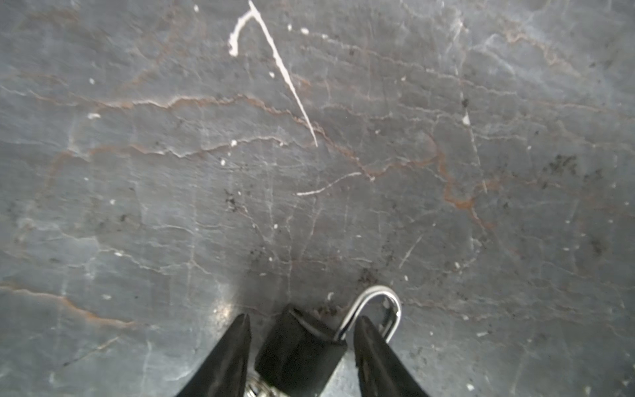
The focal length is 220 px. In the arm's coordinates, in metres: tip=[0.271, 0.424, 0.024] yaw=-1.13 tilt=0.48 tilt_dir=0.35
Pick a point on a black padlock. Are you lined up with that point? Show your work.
Black padlock: pixel (298, 347)
Spot straight below the gripper: (301, 325)
Offset right in the image ≈ -0.001 m
Offset up in the image ≈ -0.009 m
Image right, in the arm's axes = (cos(yaw), sin(yaw)) = (cos(-1.13), sin(-1.13)) = (0.427, -0.904)
Image up, in the arm's axes = (-sin(yaw), cos(yaw)) = (0.904, 0.427)
Move = offset right × image right + offset up × image up = -0.001 × (0.427, -0.904) + (-0.009) × (0.904, 0.427) = (-0.009, -0.003) m
Goal = tip + move = (0.271, 0.424) + (-0.009, -0.003) = (0.262, 0.421) m
Distance to move = √((-0.009)² + (-0.003)²) = 0.009 m
Lined up (within 0.02 m)? 0.009 < 0.02, so yes
